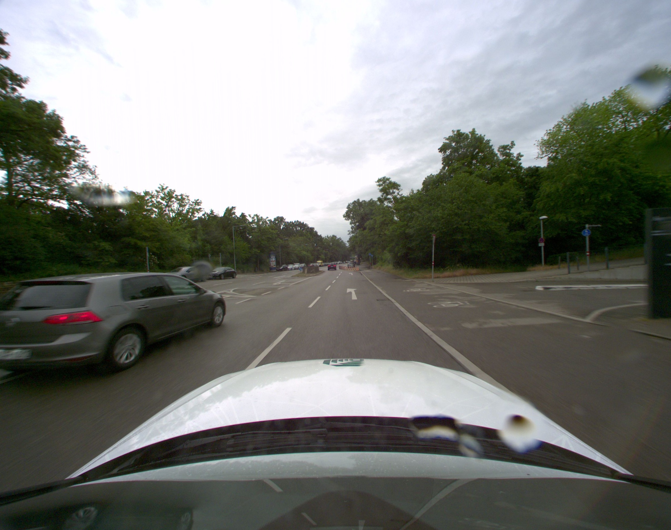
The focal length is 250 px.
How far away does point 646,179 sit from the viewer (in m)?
19.0

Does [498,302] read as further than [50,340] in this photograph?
Yes

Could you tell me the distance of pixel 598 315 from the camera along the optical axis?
5.43m

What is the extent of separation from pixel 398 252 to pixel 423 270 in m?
2.98

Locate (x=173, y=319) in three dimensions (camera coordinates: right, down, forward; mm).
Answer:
(-3172, 1064, 4781)

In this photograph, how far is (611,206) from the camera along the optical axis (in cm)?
2000

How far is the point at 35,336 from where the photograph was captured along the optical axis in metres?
2.68

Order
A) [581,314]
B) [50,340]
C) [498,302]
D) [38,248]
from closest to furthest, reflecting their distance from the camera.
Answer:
[50,340]
[581,314]
[498,302]
[38,248]

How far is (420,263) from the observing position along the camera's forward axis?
90.3ft

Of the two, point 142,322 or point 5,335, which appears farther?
point 142,322

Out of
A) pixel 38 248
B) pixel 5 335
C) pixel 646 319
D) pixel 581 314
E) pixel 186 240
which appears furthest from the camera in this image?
pixel 186 240

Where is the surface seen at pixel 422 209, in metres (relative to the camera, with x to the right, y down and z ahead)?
(7.50, -4.88, 23.01)

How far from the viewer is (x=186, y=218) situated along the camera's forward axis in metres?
44.1

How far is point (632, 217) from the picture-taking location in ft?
73.8

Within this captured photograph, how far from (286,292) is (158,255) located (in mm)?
24954

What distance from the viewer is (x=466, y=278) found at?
17.6 m

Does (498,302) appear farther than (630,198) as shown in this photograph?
No

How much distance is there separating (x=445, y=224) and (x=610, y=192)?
10813mm

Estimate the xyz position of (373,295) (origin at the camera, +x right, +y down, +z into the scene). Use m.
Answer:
(1.62, 1.51, 12.12)

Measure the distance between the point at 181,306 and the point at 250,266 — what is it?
155 ft

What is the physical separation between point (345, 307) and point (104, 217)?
26.8 meters

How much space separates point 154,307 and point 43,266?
22.7m

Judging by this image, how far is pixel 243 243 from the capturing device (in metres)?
45.0
